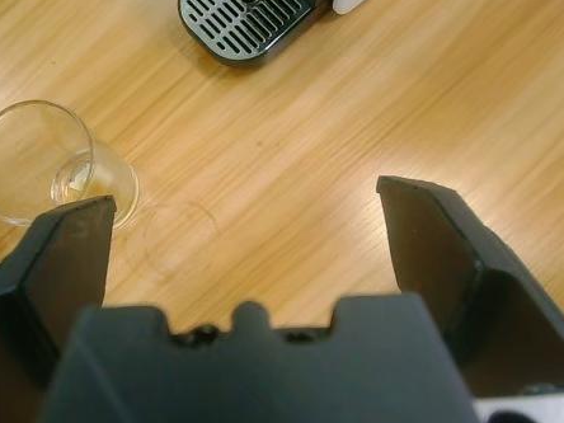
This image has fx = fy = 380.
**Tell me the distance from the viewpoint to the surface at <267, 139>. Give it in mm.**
Approx. 285 mm.

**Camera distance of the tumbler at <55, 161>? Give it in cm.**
Approx. 27.5 cm.

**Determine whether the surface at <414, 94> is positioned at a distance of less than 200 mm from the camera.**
No.

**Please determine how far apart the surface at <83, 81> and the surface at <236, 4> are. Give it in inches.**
Approx. 5.2 in.

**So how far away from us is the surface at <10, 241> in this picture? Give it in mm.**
Approx. 267 mm.

